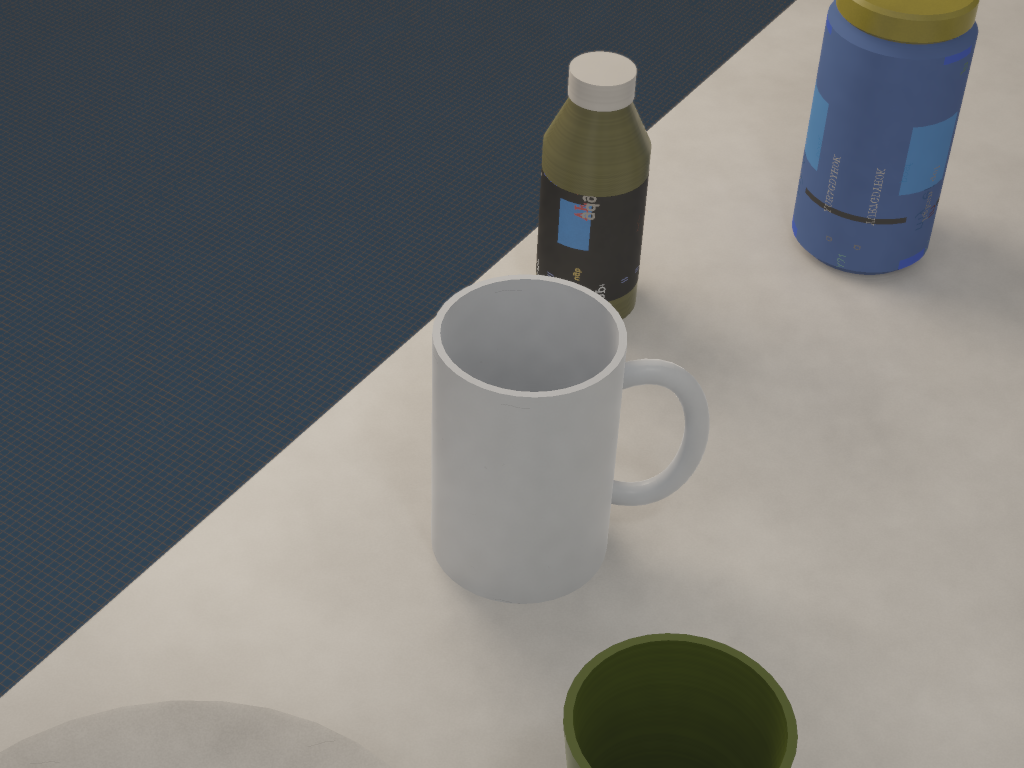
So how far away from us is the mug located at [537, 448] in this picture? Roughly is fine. ~25 inches
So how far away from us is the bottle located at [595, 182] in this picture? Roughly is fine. ~31 inches
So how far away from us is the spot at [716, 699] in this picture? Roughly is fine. ~22 inches
